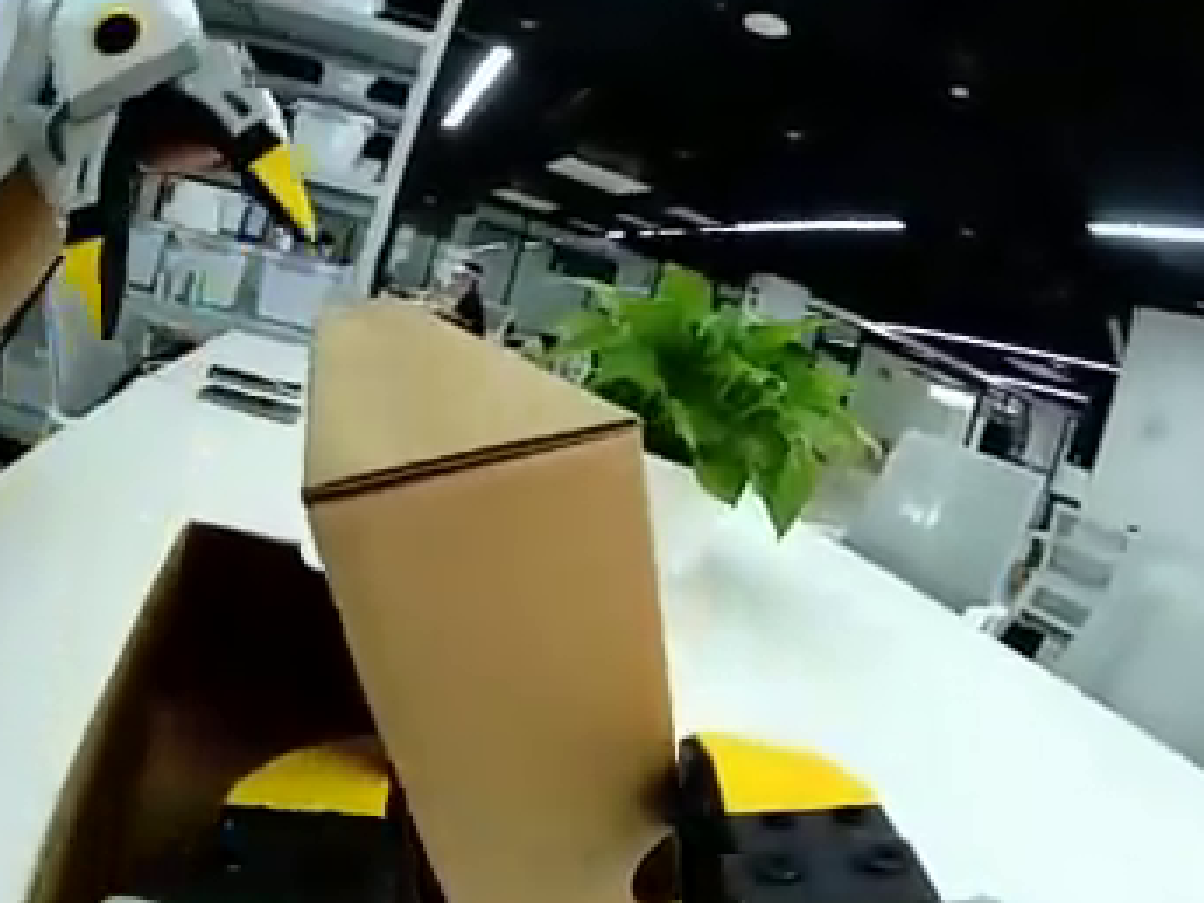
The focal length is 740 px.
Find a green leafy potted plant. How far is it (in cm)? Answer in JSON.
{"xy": [733, 393], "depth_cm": 72.5}
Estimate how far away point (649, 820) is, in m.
0.097
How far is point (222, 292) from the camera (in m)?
2.387
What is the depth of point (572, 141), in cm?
492.2
